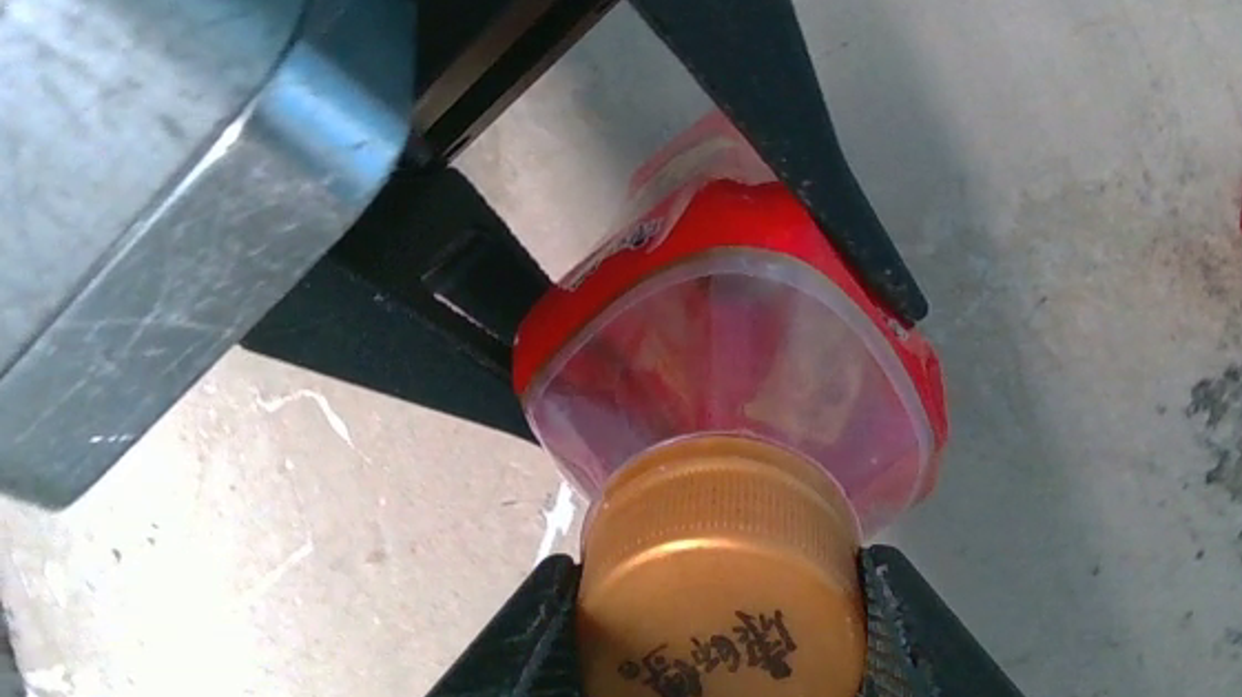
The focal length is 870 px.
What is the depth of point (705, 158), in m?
0.153
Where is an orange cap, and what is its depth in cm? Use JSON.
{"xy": [720, 616], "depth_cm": 7.7}
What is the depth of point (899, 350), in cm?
12.8
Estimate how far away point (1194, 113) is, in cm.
35.2
